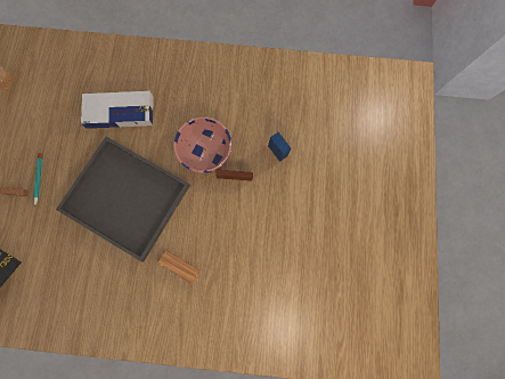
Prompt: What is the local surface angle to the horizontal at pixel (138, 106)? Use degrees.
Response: 0 degrees

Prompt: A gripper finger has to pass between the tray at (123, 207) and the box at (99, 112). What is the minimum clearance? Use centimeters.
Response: 3cm

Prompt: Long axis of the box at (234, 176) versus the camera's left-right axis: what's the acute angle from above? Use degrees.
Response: 4 degrees

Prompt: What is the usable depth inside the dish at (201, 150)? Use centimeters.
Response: 4cm

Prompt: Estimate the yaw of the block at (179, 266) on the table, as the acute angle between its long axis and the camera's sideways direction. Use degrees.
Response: 30 degrees

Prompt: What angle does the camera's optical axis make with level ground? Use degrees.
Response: 80 degrees

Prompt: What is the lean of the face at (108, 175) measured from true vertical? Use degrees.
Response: 90 degrees

